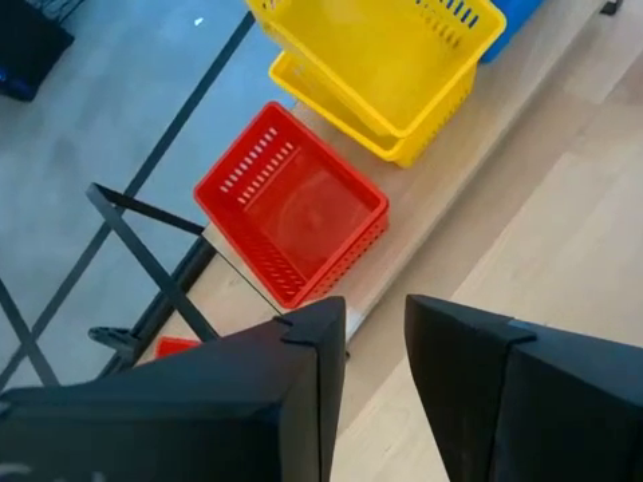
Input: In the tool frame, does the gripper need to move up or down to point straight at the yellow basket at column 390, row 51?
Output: Up.
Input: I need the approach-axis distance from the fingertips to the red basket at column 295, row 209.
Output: 31.0cm.
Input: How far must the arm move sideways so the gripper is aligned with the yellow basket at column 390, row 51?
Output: Right 4.2cm.
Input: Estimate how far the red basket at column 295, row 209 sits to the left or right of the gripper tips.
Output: Left 4.5cm.
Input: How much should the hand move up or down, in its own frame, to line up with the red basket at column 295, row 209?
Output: Down 5.6cm.
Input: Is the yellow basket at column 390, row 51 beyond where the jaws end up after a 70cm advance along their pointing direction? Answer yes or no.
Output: No.
